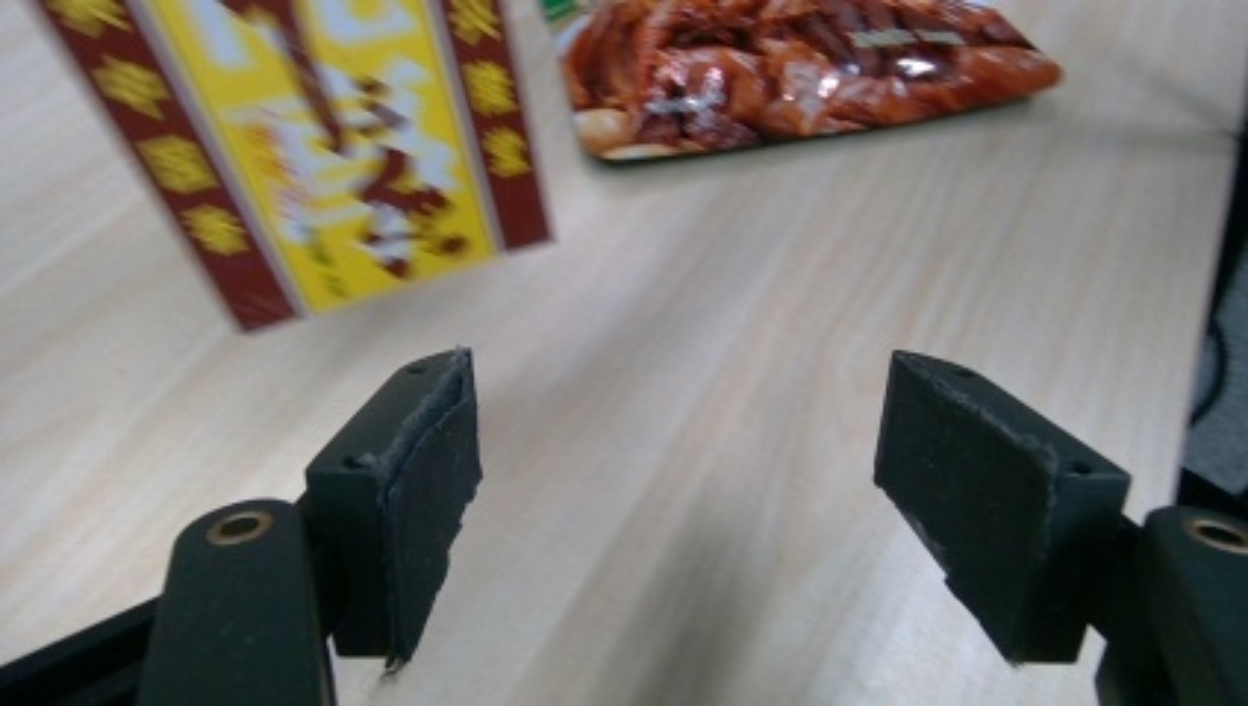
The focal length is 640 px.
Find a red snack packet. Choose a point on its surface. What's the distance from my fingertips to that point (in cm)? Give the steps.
Where the fingertips would meet: pixel (678, 395), depth ≈ 11.4 cm
Red snack packet: pixel (796, 69), depth ≈ 21.0 cm
Ahead = object depth - fingertip depth = 21.0 - 11.4 = 9.6 cm
Right of the fingertips ≈ 4.7 cm
Down from the fingertips ≈ -10.1 cm
Distance = √(ahead² + right² + down²) = √(9.6² + 4.7² + (-10.1)²) = 14.7 cm
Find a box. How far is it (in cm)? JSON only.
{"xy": [331, 145], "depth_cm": 10.9}
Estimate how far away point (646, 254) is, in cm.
18.4
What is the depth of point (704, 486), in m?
0.149
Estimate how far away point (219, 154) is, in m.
0.105
